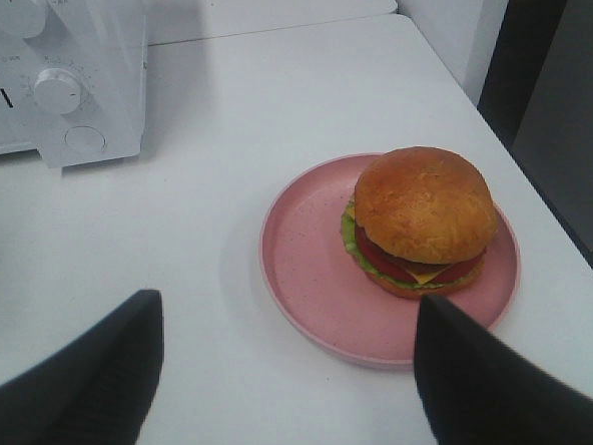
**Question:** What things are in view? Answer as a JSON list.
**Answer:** ["burger", "pink plate", "white tabletop", "grey object with round knobs", "black gripper fingers"]

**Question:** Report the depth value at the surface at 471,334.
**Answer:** About 10.1 cm.

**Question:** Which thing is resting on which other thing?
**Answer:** the burger on the pink plate

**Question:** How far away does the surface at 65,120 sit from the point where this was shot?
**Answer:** About 45.8 cm.

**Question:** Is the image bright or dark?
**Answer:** bright

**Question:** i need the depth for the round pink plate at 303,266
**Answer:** About 42.0 cm.

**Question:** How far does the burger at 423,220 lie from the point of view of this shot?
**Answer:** About 34.3 cm.

